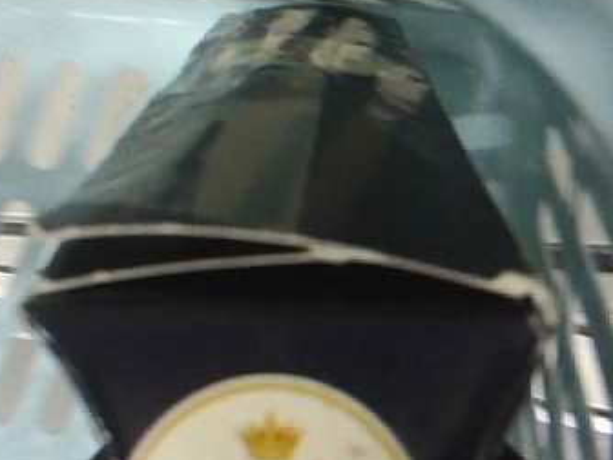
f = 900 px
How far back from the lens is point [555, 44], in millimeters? 88 mm
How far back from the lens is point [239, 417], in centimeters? 7.2 cm
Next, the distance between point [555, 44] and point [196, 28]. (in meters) 0.155 m
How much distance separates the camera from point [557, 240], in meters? 0.187 m
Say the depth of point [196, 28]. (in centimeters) 22.9 cm
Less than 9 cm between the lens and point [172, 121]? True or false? False
